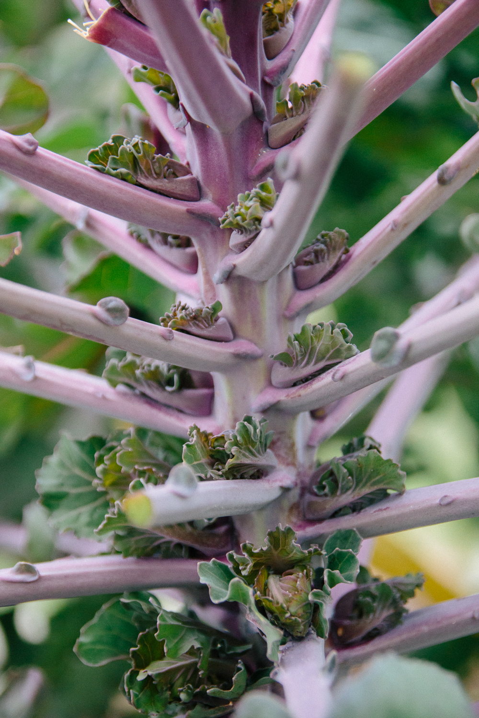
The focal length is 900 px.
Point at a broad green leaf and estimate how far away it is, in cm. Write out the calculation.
Location: (73, 487)
Opposite edges: (68, 439), (78, 535)
Apparent span = sqrt((78 - 68)^2 + (535 - 439)^2) = 97 px
Physical span: about 4.5 cm
Distance from the camera = focal length * physical span / apparent span = 900 * 4.5 / 97 = 41.8 cm
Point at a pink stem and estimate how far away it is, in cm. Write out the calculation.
Location: (116, 241)
Opposite edges: (11, 177), (198, 294)
Apparent span = sqrt((198 - 11)^2 + (294 - 177)^2) = 221 px
Physical span: about 10.0 cm
Distance from the camera = focal length * physical span / apparent span = 900 * 10.0 / 221 = 40.7 cm
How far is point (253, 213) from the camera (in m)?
0.330
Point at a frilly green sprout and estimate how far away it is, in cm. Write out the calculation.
Location: (136, 162)
Opposite edges: (90, 151), (190, 173)
Apparent span = sqrt((190 - 90)^2 + (173 - 151)^2) = 102 px
Physical span: about 3.9 cm
Distance from the camera = focal length * physical span / apparent span = 900 * 3.9 / 102 = 34.4 cm
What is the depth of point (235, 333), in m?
0.372
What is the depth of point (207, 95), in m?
0.310
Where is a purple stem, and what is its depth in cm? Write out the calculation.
Location: (302, 182)
Opposite edges: (253, 279), (356, 77)
Apparent span = sqrt((356 - 253)^2 + (279 - 77)^2) = 227 px
Physical span: about 6.8 cm
Distance from the camera = focal length * physical span / apparent span = 900 * 6.8 / 227 = 27.0 cm
